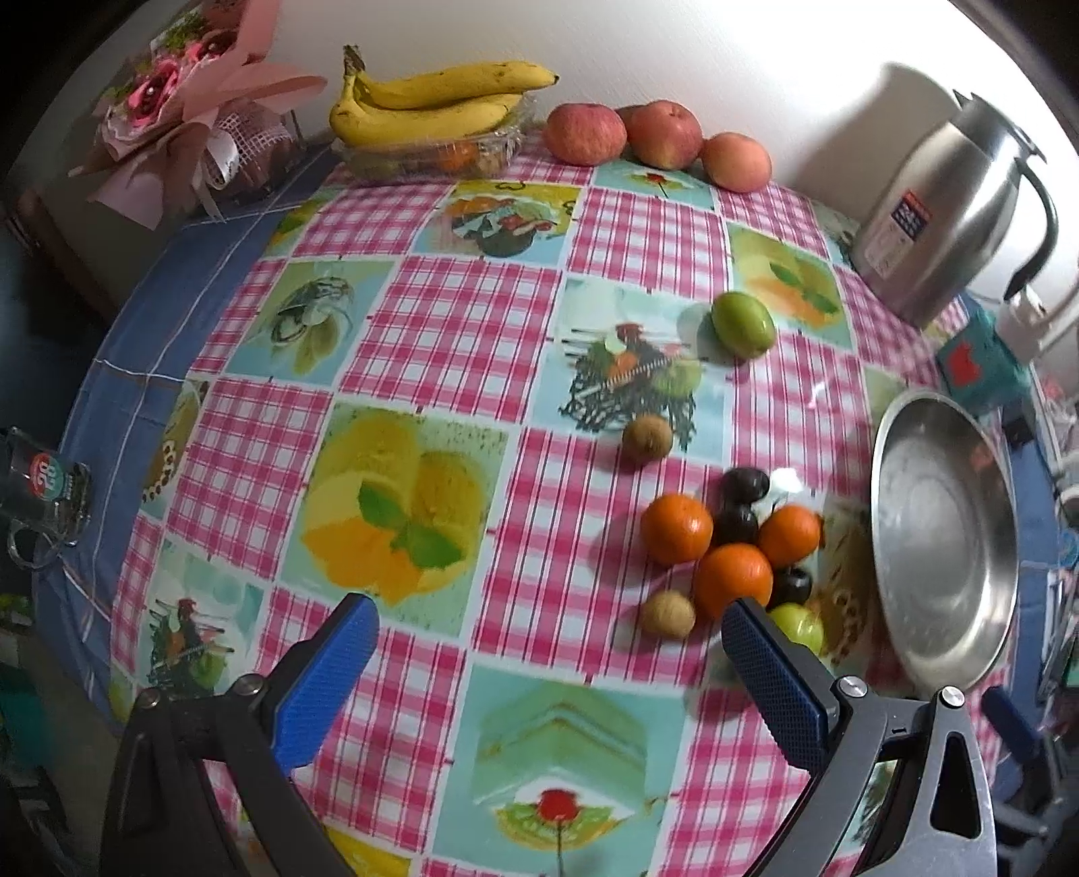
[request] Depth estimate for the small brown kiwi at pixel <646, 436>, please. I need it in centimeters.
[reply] 20.8
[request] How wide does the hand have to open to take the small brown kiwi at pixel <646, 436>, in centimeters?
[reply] 2.7
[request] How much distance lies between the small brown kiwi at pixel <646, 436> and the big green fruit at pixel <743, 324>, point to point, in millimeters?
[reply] 104
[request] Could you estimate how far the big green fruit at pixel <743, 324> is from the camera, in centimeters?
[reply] 22.4
